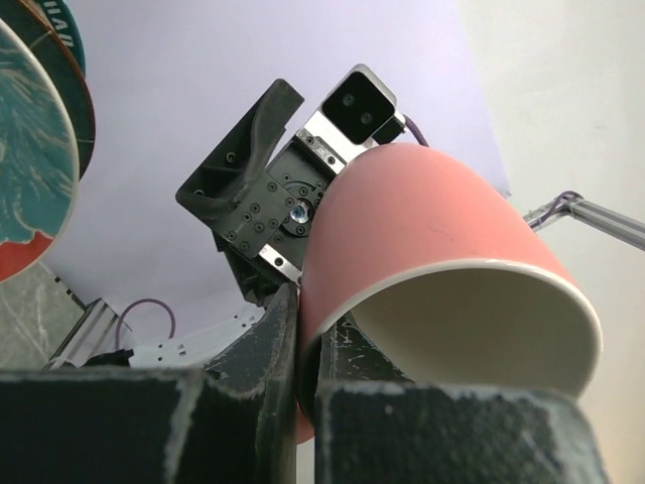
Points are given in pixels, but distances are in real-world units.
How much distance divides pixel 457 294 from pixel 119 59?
28.79 inches

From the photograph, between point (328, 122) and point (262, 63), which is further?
point (262, 63)

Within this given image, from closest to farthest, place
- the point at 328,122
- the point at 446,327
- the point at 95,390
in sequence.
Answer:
the point at 95,390
the point at 446,327
the point at 328,122

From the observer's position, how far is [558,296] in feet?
0.40

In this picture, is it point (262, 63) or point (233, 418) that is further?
point (262, 63)

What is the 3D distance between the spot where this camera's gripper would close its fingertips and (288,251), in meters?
0.16

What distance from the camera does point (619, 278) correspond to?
1210 millimetres

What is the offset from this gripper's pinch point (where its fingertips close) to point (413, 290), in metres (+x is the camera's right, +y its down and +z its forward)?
(0.039, 0.001, 0.026)

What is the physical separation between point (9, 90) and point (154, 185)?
583 mm

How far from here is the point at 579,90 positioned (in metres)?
0.95

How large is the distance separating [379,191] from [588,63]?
1042 mm

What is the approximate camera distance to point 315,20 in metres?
0.76

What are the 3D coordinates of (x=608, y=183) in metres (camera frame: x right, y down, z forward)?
(0.720, -0.148, 1.065)

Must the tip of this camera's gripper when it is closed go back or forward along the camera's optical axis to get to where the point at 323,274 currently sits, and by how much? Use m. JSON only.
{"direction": "back", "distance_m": 0.031}

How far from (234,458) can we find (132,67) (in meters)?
0.79

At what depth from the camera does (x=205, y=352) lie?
60.1 cm

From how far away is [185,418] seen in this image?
33 millimetres

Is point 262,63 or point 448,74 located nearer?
point 262,63

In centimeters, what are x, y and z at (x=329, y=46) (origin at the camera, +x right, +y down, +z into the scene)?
(1.3, -35.0, 78.1)

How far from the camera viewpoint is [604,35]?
2.975 feet

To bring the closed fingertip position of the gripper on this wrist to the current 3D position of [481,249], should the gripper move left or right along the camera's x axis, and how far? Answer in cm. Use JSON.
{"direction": "right", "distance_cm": 3.8}

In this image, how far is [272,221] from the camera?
0.28 m

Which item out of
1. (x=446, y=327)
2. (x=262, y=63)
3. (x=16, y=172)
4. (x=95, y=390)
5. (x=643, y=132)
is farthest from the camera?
(x=643, y=132)

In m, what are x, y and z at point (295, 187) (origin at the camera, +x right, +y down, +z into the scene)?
(-0.018, -0.038, 0.306)

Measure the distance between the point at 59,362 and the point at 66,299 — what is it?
133mm

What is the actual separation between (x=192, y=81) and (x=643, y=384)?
166.0 centimetres

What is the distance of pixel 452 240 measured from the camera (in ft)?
0.34
